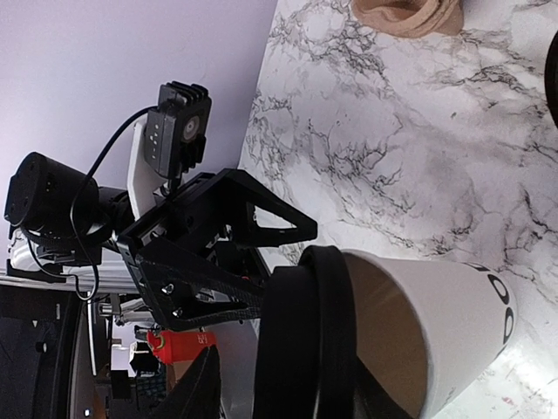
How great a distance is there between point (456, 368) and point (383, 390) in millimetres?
39

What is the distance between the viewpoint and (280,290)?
0.091 metres

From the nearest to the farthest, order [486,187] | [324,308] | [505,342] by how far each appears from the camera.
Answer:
[324,308], [505,342], [486,187]

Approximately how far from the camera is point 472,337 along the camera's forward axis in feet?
0.287

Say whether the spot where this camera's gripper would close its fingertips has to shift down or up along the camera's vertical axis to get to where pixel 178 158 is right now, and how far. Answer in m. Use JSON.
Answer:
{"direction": "up", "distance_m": 0.080}

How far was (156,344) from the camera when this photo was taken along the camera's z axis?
2.233 ft

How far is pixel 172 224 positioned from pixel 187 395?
0.485 ft

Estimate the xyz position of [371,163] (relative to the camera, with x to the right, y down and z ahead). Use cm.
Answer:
(8.9, -3.9, 25.7)

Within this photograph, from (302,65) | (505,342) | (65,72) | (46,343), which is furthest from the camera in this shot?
(46,343)

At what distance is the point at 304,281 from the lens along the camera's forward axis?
92 mm

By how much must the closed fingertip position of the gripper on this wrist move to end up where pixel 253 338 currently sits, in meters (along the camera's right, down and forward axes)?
(-0.033, 0.176, 0.396)

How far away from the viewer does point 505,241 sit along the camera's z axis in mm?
139

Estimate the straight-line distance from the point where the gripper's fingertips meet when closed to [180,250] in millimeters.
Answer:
90

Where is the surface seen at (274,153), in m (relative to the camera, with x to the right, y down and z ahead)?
(0.004, -0.083, 0.461)

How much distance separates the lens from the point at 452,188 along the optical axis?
0.178 m

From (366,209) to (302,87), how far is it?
0.687 ft

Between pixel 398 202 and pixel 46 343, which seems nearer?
pixel 398 202

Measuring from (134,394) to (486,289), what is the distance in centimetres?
351.1

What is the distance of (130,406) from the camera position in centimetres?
243.1

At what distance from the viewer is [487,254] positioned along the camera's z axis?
0.490 feet

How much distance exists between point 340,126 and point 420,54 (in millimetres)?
120

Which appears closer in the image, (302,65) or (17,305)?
(302,65)

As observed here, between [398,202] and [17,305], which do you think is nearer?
[398,202]

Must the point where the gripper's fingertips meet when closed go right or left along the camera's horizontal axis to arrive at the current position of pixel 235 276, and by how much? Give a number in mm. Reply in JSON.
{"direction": "left", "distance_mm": 20}

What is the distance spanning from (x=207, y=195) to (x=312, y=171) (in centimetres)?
16.9

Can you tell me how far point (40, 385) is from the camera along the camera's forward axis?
10.067 ft

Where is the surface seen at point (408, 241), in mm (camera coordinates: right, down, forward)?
(104, 26, 212)
